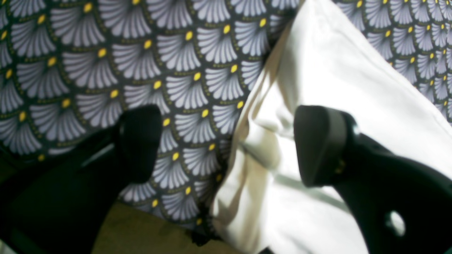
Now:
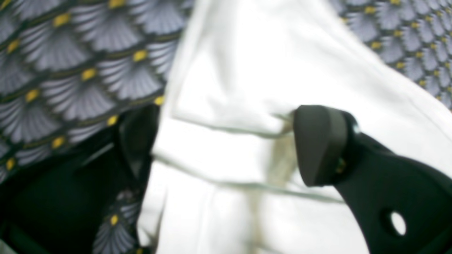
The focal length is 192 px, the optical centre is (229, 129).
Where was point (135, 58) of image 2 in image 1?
[195, 77]
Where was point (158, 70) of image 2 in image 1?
[210, 89]
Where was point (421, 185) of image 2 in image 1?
on the gripper
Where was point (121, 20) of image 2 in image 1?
[191, 48]
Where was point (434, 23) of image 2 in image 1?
out of view
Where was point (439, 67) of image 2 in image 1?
out of view
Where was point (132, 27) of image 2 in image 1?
[198, 55]
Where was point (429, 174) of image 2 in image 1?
on the gripper
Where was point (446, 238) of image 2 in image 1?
on the gripper
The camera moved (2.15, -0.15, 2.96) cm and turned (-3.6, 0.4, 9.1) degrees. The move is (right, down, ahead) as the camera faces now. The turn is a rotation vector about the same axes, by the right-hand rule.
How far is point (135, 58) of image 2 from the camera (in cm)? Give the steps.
Same point in image 1: (195, 77)
Lens distortion: small
Without the rotation = (195, 77) rotated by (3.6, -0.4, -9.1) degrees = (184, 70)
Disparity in x = 184 - 135 = 49 px
Pixels from centre = 184 - 229 = -45 px
Depth = (focal length · move right - pixels from centre · move ahead) / disparity = (192 · 2.15 - (-45) · 2.96) / 49 = (412.8 - (-133.2)) / 49 = 546 / 49 = 11.1 cm
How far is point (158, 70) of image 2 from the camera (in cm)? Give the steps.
Same point in image 1: (210, 89)
Lens distortion: small
Without the rotation = (210, 89) rotated by (3.6, -0.4, -9.1) degrees = (201, 80)
Disparity in x = 201 - 158 = 43 px
Pixels from centre = 201 - 229 = -28 px
Depth = (focal length · move right - pixels from centre · move ahead) / disparity = (192 · 2.15 - (-28) · 2.96) / 43 = (412.8 - (-82.88)) / 43 = 495.68 / 43 = 11.5 cm
